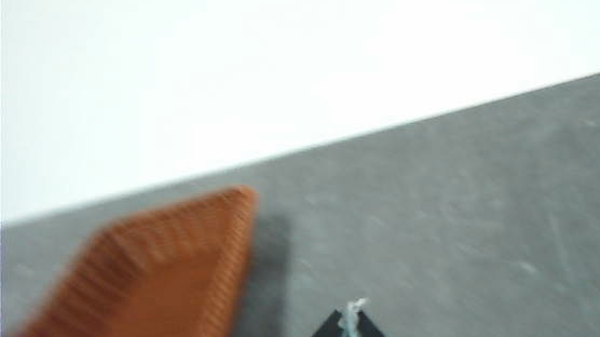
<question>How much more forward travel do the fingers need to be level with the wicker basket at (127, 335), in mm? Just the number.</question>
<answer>281</answer>
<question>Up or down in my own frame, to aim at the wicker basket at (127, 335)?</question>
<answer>down</answer>
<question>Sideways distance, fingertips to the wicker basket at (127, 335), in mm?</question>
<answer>214 to the left</answer>
